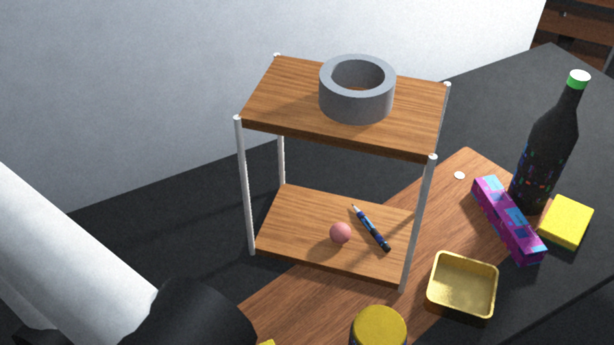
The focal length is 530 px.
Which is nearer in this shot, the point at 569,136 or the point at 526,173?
the point at 569,136

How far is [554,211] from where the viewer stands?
100.0cm

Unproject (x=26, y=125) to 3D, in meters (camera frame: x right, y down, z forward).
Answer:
(-0.504, -0.084, 0.944)

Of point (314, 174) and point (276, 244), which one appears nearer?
point (276, 244)

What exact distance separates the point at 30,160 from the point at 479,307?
85.3 centimetres

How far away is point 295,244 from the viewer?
95.0 centimetres

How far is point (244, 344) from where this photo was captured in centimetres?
41.8

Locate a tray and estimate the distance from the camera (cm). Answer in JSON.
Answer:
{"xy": [462, 289], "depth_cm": 90.1}

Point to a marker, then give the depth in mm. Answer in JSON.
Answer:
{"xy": [372, 230], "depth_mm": 958}

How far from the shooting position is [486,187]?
40.25 inches

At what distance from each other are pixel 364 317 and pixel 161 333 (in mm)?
424

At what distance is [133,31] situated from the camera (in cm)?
93.2

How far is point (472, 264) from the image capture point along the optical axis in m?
0.913

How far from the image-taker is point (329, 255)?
93.3cm

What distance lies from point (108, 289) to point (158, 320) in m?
0.052

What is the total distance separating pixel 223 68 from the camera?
1076mm

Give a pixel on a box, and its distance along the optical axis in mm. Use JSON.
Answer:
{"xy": [508, 221], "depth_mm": 962}

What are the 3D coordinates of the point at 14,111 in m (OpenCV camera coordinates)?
(-0.510, -0.107, 0.916)

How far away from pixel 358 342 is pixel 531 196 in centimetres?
47.5
